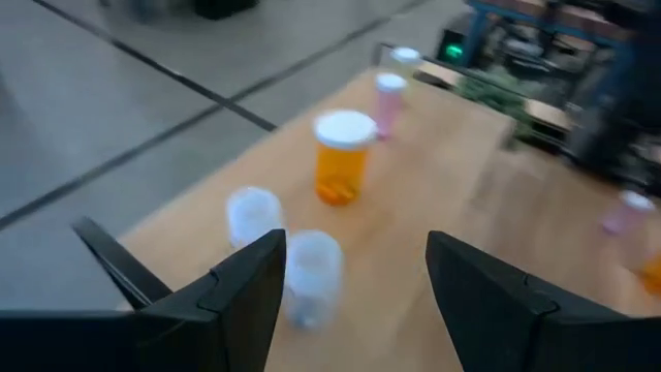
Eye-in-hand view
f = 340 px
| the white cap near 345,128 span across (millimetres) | 46 |
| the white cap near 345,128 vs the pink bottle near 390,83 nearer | white cap |
